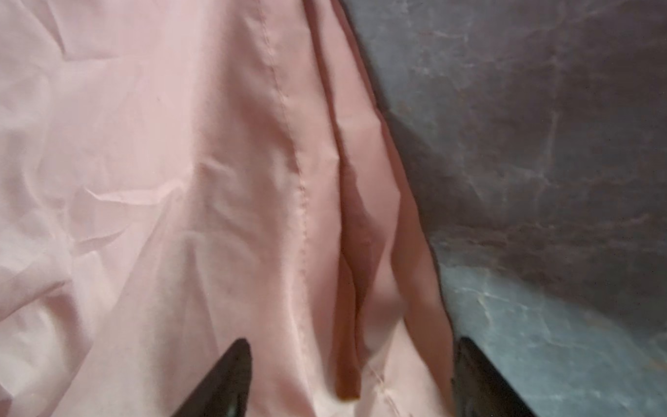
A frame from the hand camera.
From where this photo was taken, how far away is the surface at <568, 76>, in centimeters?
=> Approximately 10.6 cm
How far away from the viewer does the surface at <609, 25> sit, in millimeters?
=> Approximately 100 mm
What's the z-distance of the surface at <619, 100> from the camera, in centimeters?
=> Approximately 10.1 cm
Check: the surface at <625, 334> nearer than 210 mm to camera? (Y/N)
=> Y
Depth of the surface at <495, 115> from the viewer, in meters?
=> Approximately 0.116 m
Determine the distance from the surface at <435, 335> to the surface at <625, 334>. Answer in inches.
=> Approximately 2.4 in
